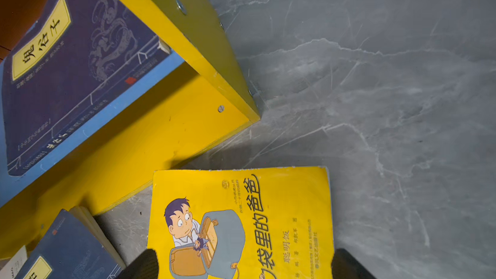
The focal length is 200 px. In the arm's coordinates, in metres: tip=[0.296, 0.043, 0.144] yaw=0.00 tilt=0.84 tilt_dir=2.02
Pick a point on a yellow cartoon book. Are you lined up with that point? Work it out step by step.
Yellow cartoon book: pixel (241, 240)
Going straight down, the gripper lands at: (289, 231)
Offset right in the picture ≈ -0.049 m
Offset up in the picture ≈ -0.010 m
Picture right, in the arm's axes = (cos(yaw), sin(yaw)) = (cos(0.00), sin(0.00)) = (1.000, 0.000)
Picture up, in the arm's axes = (-sin(yaw), cos(yaw)) = (0.000, 1.000)
Move = offset right · picture right + offset up · picture up = -0.049 · (1.000, 0.000) + (-0.010) · (0.000, 1.000) = (-0.049, -0.010) m
Target = tip + move = (0.296, 0.043) + (-0.049, -0.010) = (0.247, 0.033) m
Distance to move = √((-0.049)² + (-0.010)²) = 0.050 m
Lined up (within 0.02 m)? 0.050 ≥ 0.02, so no
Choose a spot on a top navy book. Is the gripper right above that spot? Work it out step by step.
Top navy book: pixel (90, 49)
Going straight down, the gripper lands at: (289, 231)
Offset right in the picture ≈ -0.114 m
Offset up in the picture ≈ 0.129 m
Picture right, in the arm's axes = (cos(yaw), sin(yaw)) = (cos(0.00), sin(0.00)) = (1.000, 0.000)
Picture up, in the arm's axes = (-sin(yaw), cos(yaw)) = (0.000, 1.000)
Move = offset right · picture right + offset up · picture up = -0.114 · (1.000, 0.000) + 0.129 · (0.000, 1.000) = (-0.114, 0.129) m
Target = tip + move = (0.296, 0.043) + (-0.114, 0.129) = (0.182, 0.172) m
Distance to move = √((-0.114)² + 0.129²) = 0.172 m
Lined up (within 0.02 m)? 0.172 ≥ 0.02, so no
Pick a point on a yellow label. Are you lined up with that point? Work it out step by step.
Yellow label: pixel (28, 56)
Going straight down, the gripper lands at: (289, 231)
Offset right in the picture ≈ -0.209 m
Offset up in the picture ≈ 0.151 m
Picture right, in the arm's axes = (cos(yaw), sin(yaw)) = (cos(0.00), sin(0.00)) = (1.000, 0.000)
Picture up, in the arm's axes = (-sin(yaw), cos(yaw)) = (0.000, 1.000)
Move = offset right · picture right + offset up · picture up = -0.209 · (1.000, 0.000) + 0.151 · (0.000, 1.000) = (-0.209, 0.151) m
Target = tip + move = (0.296, 0.043) + (-0.209, 0.151) = (0.087, 0.194) m
Distance to move = √((-0.209)² + 0.151²) = 0.258 m
Lined up (within 0.02 m)? 0.258 ≥ 0.02, so no
